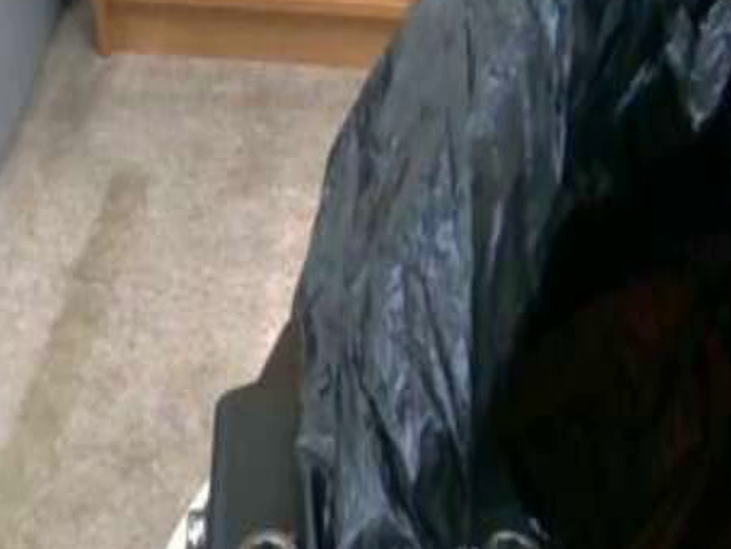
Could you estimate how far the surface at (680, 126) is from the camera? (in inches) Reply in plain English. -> It's about 5.8 in away.
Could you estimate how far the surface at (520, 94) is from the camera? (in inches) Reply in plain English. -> It's about 4.6 in away.
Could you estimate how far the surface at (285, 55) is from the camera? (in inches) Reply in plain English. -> It's about 39.5 in away.
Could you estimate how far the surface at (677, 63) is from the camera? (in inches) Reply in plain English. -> It's about 5.7 in away.
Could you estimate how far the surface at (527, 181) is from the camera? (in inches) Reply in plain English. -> It's about 4.5 in away.
